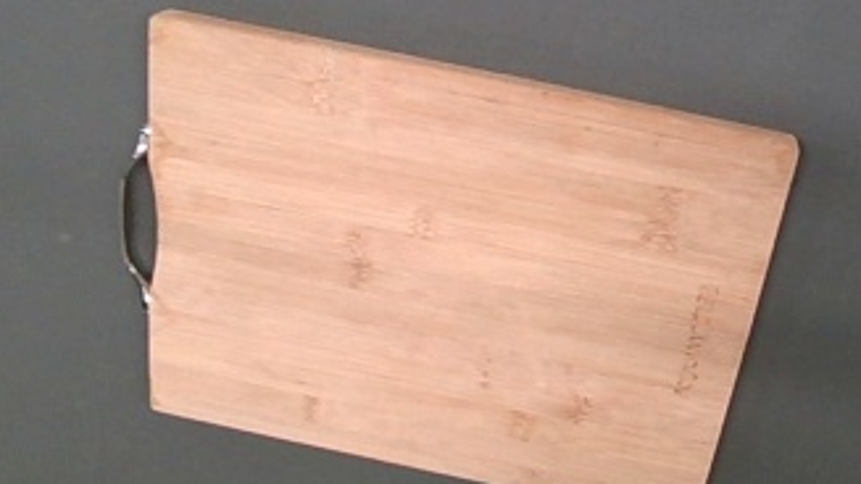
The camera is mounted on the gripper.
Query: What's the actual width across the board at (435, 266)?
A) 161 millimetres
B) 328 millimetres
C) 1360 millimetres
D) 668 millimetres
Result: B)
